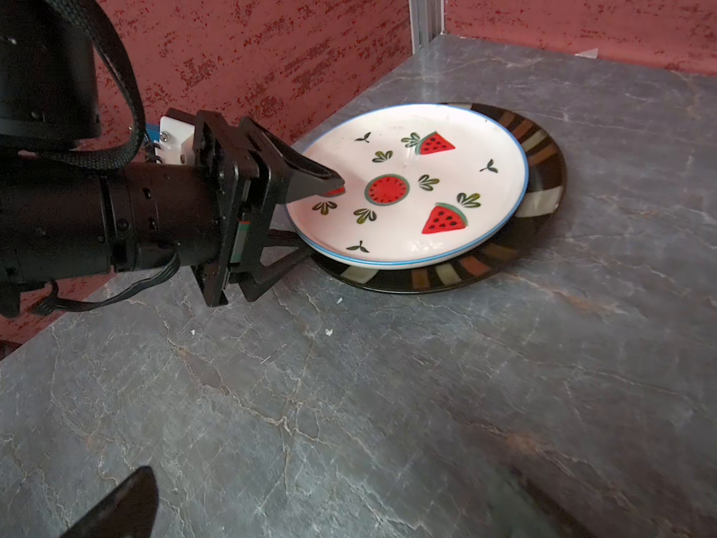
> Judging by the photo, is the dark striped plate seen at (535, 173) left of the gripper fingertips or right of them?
right
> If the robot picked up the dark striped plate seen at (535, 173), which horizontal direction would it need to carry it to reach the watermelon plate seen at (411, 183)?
left
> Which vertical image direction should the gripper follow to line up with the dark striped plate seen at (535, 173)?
up
